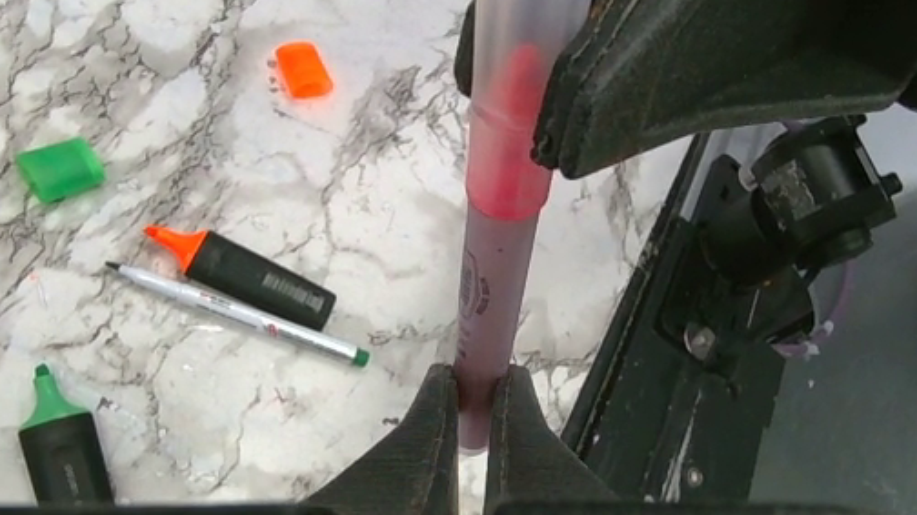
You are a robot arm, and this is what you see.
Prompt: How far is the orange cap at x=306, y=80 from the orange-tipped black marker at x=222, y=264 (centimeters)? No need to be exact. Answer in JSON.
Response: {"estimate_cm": 14}

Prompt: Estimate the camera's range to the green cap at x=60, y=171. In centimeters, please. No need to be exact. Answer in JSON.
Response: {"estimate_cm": 34}

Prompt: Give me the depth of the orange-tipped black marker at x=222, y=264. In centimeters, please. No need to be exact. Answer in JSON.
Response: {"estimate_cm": 36}

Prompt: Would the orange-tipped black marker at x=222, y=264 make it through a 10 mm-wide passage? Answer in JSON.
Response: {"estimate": false}

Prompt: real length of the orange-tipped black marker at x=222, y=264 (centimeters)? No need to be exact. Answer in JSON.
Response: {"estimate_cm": 10}

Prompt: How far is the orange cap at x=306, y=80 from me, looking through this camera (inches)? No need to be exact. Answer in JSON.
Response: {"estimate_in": 17}

